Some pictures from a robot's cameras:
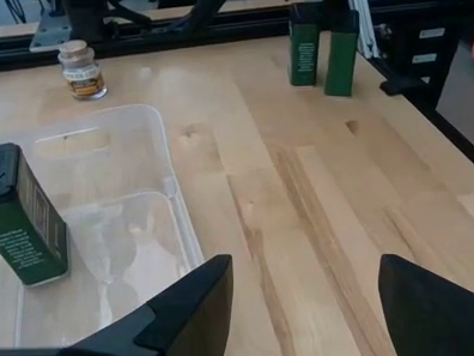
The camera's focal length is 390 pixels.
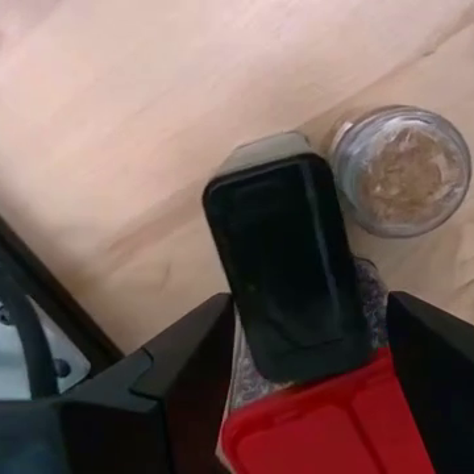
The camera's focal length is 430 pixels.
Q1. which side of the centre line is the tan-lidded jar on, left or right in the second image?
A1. right

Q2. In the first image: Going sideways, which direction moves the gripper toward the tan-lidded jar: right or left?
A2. left

